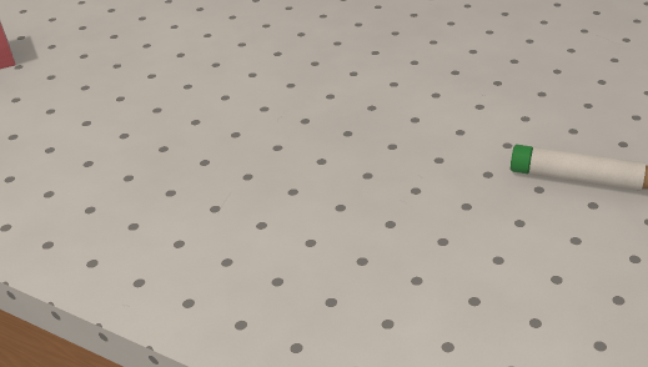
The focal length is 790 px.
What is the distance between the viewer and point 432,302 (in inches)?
14.35

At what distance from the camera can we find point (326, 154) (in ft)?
1.50

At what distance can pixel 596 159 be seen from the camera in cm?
41.1

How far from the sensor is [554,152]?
16.47 inches

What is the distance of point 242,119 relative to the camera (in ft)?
1.61

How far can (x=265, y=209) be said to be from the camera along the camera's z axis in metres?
0.43

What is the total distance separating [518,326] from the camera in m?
0.35
